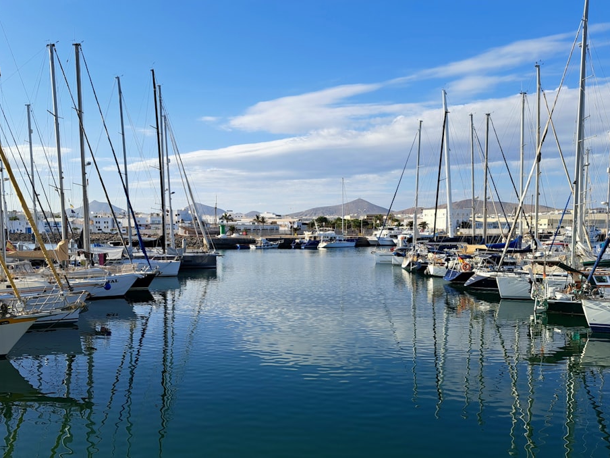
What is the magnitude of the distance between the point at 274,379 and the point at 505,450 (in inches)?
315

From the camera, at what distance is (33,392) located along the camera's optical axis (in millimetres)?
16929

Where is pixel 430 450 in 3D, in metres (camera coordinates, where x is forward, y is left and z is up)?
(12.69, -3.03, -5.37)

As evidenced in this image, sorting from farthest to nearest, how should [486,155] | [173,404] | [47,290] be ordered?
[486,155]
[47,290]
[173,404]

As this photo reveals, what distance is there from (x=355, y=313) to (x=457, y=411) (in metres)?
16.8

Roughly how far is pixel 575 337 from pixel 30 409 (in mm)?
23358

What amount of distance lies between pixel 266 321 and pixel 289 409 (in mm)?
13835

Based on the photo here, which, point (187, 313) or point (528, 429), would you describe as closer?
point (528, 429)

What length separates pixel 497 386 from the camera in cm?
1742

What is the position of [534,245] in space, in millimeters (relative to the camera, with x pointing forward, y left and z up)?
(37754, -16482, -1191)

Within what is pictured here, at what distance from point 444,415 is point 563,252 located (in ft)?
123

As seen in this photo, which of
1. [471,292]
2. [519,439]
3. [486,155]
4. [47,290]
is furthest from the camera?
[486,155]

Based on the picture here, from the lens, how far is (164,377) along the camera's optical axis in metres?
18.7

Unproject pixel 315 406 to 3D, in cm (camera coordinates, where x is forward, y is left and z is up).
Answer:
(1557, -31, -528)

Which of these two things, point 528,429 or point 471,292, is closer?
point 528,429

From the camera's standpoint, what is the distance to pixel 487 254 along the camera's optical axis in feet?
158

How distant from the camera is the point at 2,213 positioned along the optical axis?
3041 centimetres

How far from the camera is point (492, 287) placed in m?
40.9

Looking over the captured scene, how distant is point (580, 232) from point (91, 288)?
103 feet

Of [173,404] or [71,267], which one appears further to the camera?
[71,267]

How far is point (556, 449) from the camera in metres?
12.9

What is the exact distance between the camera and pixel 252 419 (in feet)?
48.1

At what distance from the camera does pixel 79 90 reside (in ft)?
127
